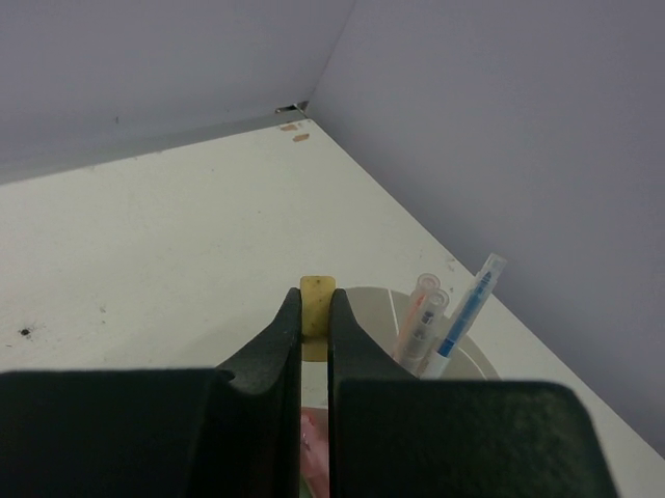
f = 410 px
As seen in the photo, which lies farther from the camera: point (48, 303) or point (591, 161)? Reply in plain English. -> Looks like point (591, 161).
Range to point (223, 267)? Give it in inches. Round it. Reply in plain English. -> Looks like 12 inches.
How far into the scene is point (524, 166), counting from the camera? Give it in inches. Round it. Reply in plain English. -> Roughly 17 inches.
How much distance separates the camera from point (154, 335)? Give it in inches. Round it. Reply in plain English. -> Point (154, 335) sits about 10 inches away.
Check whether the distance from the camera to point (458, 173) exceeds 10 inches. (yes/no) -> yes
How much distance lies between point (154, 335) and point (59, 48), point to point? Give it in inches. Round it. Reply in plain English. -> Estimated: 8 inches.
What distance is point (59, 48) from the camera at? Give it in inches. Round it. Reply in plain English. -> Depth: 11 inches.
